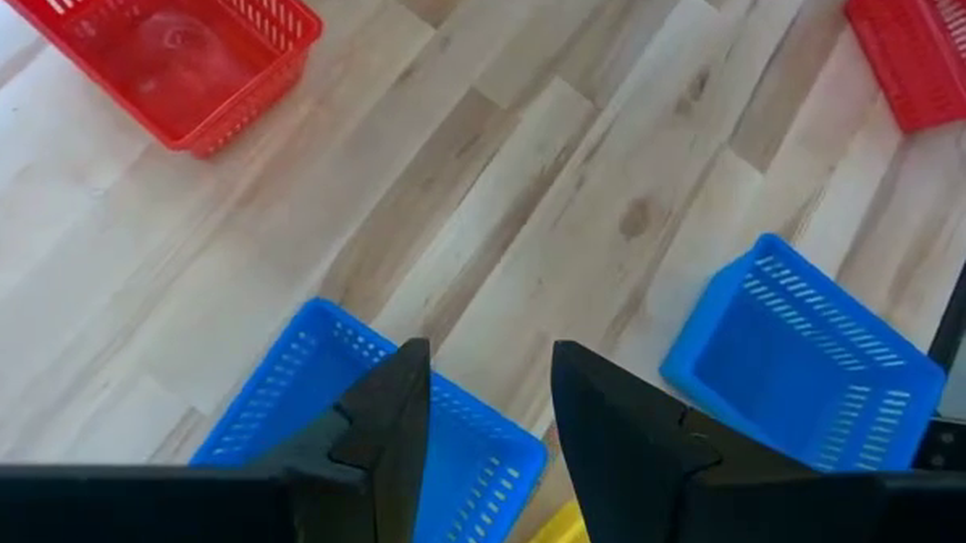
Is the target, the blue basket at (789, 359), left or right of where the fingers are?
right
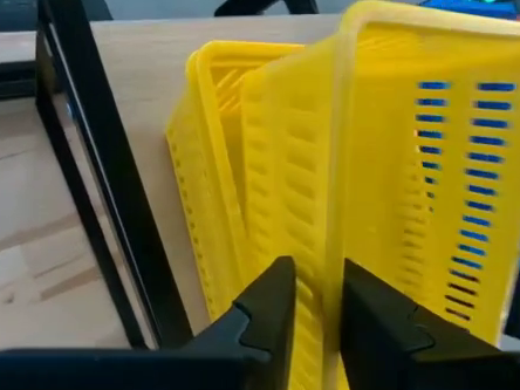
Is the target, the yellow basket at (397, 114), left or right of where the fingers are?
right
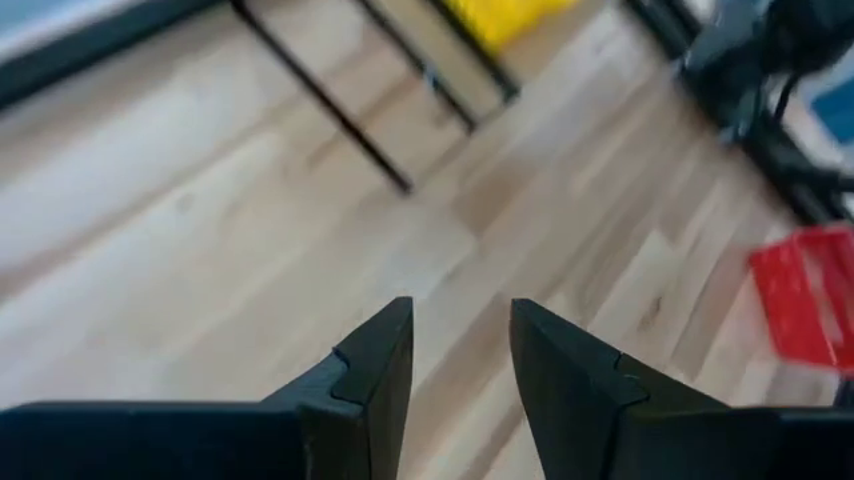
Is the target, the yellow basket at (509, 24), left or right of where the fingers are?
right
